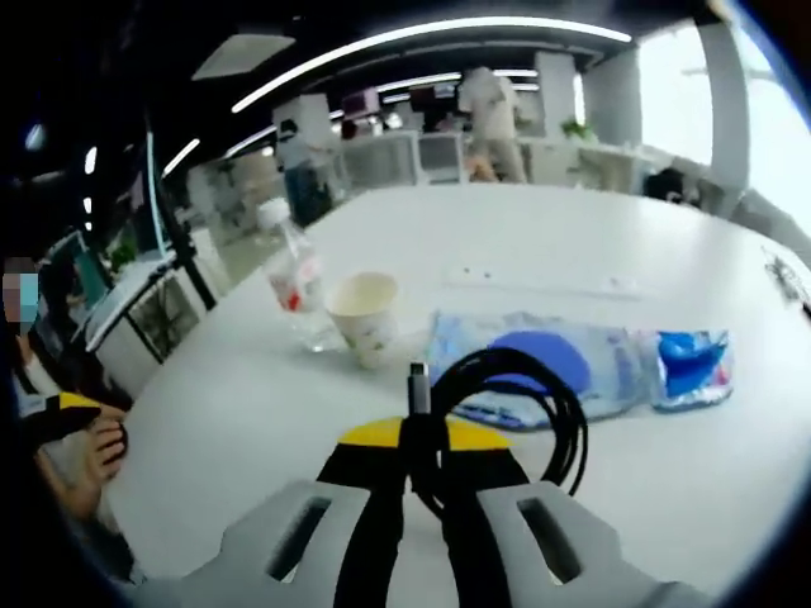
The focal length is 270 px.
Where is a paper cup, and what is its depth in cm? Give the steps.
Pixel: (359, 304)
Endpoints: (360, 363), (363, 272)
Apparent size = √((363 − 360)² + (363 − 272)²) = 91 px
Physical size ≈ 9.1 cm
Depth = focal length × physical size ÷ apparent size = 270 × 9.1 ÷ 91 = 27.0 cm
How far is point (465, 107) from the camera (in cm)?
192.8
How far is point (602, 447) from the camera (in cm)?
15.6
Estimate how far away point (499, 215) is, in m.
0.56
